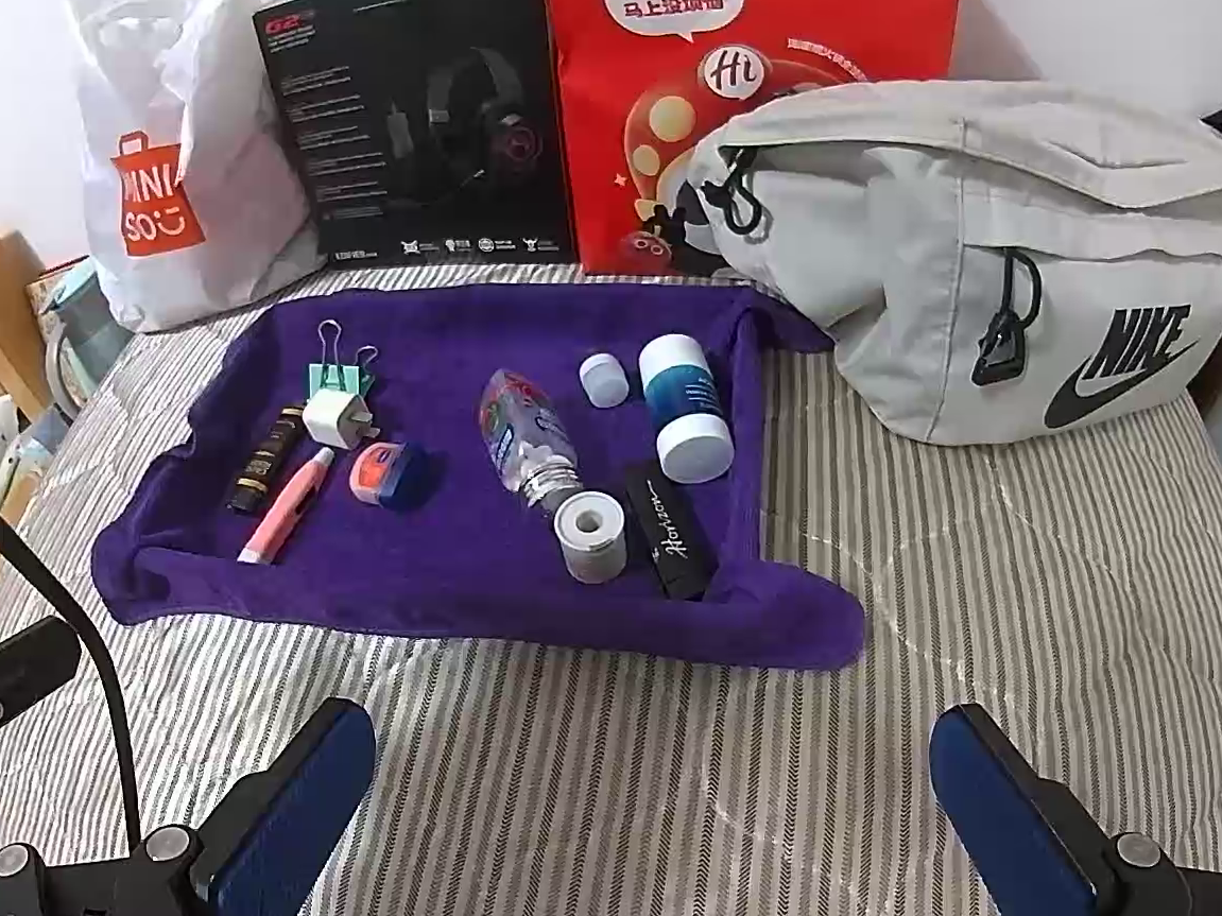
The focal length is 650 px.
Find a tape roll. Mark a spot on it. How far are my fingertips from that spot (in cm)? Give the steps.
Where the fingertips would meet: at (659, 696), depth ≈ 12.9 cm
Tape roll: at (590, 534), depth ≈ 27.4 cm
Forward = object depth − fingertip depth = 27.4 − 12.9 = 14.5 cm
Right of the fingertips ≈ -2.7 cm
Down from the fingertips ≈ -2.9 cm
Straight-line distance = √(forward² + right² + down²) = √(14.5² + (-2.7)² + (-2.9)²) = 15.0 cm
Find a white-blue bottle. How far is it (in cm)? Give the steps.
Position in the image: (686, 407)
Opposite edges: (650, 417), (719, 401)
Apparent size = √((719 − 650)² + (417 − 401)²) = 71 px
Actual size ≈ 3.4 cm
Depth = focal length × actual size / apparent size = 650 × 3.4 / 71 = 31.1 cm
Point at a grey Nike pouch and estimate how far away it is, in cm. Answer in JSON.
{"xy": [992, 263], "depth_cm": 24.6}
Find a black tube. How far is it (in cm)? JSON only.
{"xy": [673, 529], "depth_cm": 29.5}
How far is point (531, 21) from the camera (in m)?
0.297
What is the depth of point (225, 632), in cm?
28.8
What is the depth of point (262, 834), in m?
0.069
